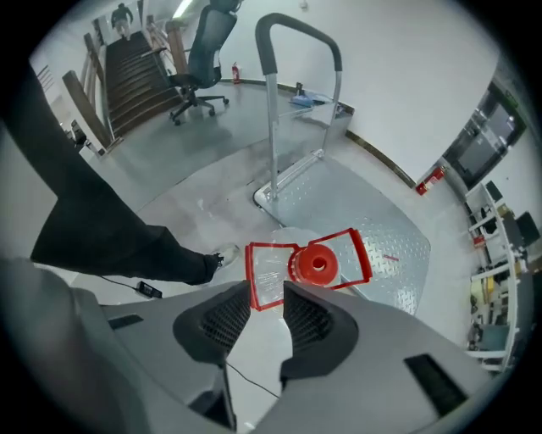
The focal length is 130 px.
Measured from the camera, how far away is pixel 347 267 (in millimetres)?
459

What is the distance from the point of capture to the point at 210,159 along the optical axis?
1.978ft

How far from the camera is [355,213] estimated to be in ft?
1.932

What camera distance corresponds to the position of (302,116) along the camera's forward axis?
1.242 ft

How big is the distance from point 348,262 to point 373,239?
20.3 centimetres

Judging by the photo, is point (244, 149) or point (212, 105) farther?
point (212, 105)

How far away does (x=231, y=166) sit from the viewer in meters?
0.696

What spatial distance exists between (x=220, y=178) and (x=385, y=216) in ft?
3.213

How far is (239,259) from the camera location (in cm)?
69.5

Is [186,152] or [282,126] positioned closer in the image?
[282,126]

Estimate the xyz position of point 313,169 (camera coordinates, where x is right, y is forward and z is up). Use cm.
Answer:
(27.5, 72.3, 30.0)

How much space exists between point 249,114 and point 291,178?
2.414ft

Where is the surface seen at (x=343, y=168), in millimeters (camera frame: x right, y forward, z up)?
(502, 752, 343)

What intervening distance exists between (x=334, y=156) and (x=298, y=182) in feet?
2.485

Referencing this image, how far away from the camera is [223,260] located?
59.0cm

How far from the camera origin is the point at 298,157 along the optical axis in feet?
3.463

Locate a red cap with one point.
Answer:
(318, 264)

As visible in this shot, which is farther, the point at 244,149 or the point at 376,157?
the point at 376,157
